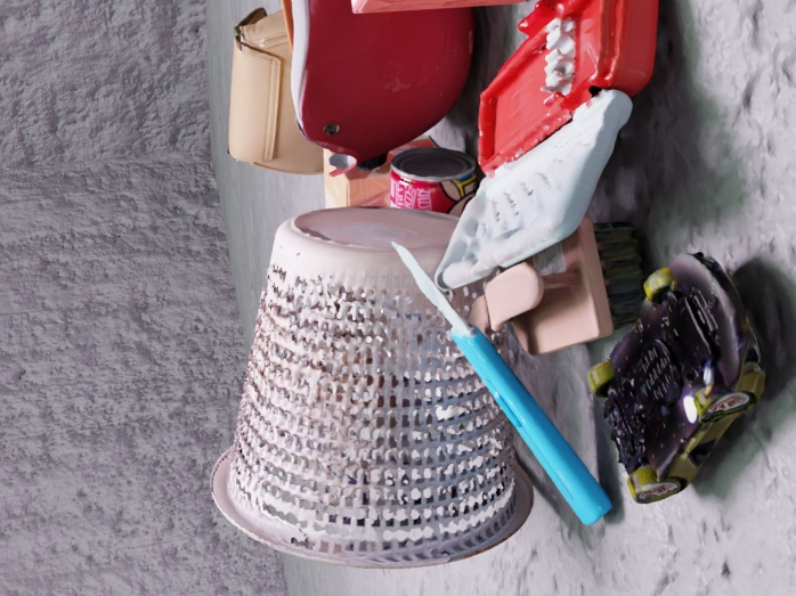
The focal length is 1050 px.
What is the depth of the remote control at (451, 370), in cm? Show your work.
Opposite edges: (437, 310), (440, 421)
Real span across the view ≈ 9.3 cm
Span in the image = √((440 - 437)² + (421 - 310)²) = 111 px
Distance from the camera = focal length × real span / span in the image = 1050 × 9.3 / 111 = 88.0 cm
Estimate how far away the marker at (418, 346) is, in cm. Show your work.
Opposite edges: (388, 355), (461, 355)
Real span across the view ≈ 6.4 cm
Span in the image = 461 - 388 = 73 px
Distance from the camera = focal length × real span / span in the image = 1050 × 6.4 / 73 = 92.1 cm
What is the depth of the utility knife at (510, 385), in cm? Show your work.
Opposite edges: (396, 243), (602, 518)
Real span across the view ≈ 20.3 cm
Span in the image = √((602 - 396)² + (518 - 243)²) = 344 px
Distance from the camera = focal length × real span / span in the image = 1050 × 20.3 / 344 = 62.0 cm
